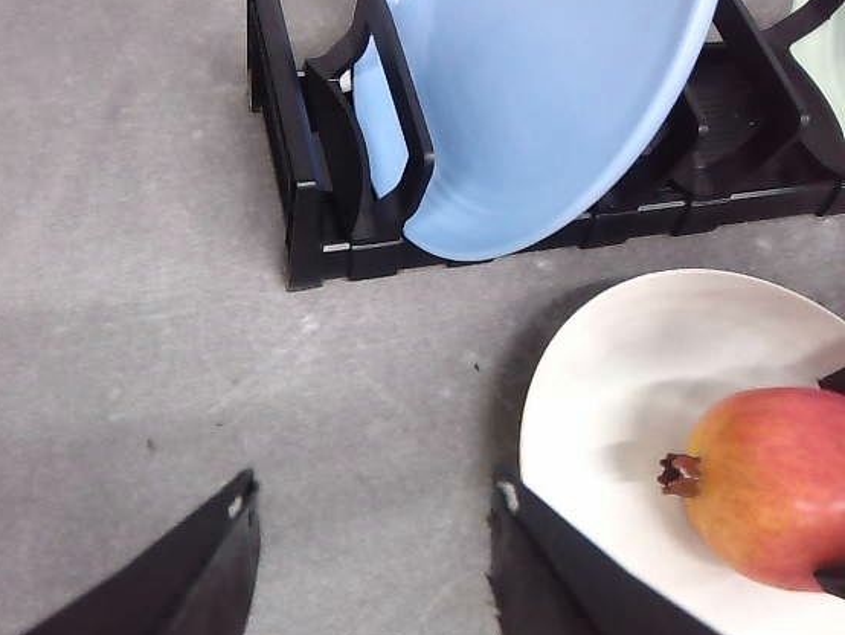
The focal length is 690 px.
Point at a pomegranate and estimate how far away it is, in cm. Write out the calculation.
Pixel: (758, 478)
Opposite edges: (751, 391), (751, 577)
Span in the image = 577 − 391 = 186 px
Actual span ≈ 6.9 cm
Depth = focal length × actual span / span in the image = 690 × 6.9 / 186 = 25.6 cm
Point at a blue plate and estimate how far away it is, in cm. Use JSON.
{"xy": [551, 66], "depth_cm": 27.8}
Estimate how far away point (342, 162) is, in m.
0.335
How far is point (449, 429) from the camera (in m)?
0.308
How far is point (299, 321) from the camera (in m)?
0.320
